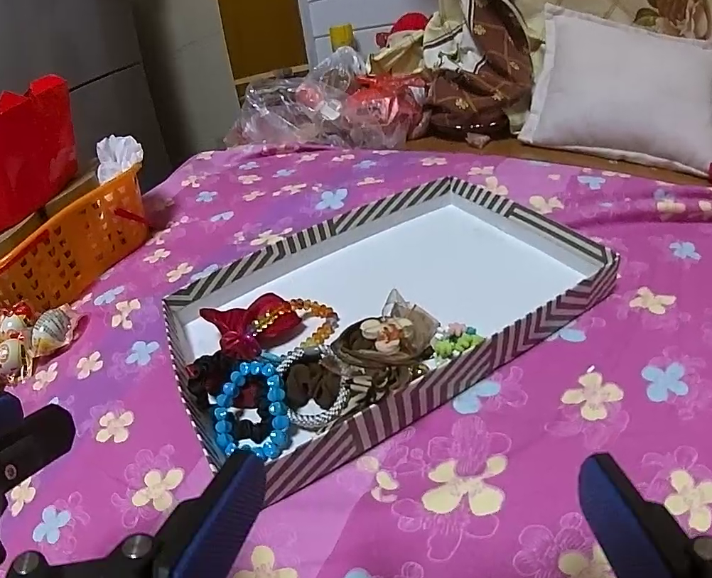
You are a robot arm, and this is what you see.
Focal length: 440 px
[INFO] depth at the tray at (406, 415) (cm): 24.6
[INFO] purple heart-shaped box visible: false
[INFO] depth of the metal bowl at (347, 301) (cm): not in view
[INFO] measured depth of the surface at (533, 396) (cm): 25.4
